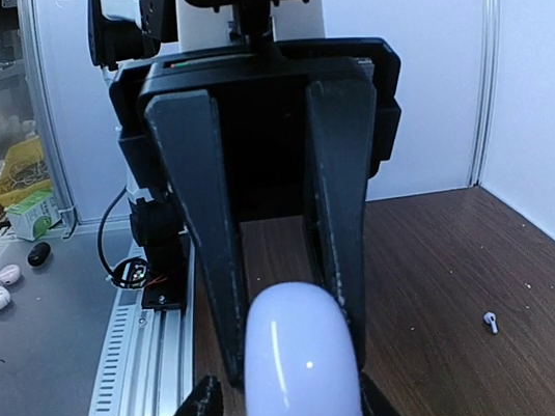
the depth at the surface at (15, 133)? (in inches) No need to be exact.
38 inches
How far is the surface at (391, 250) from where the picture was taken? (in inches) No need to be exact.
23 inches
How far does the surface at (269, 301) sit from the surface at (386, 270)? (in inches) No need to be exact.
20 inches
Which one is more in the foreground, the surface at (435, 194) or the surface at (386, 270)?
the surface at (386, 270)
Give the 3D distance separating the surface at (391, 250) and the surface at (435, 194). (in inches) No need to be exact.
11 inches
